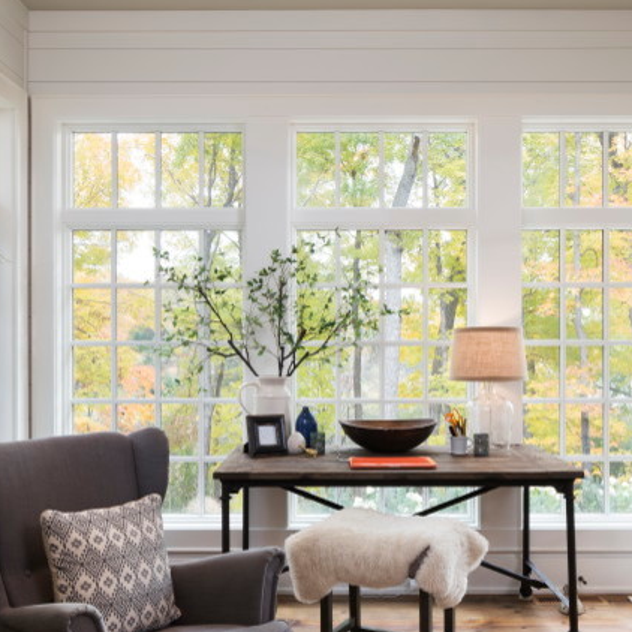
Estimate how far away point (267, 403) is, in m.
3.873
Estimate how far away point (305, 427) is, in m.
3.799
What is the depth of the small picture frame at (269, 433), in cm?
368.6
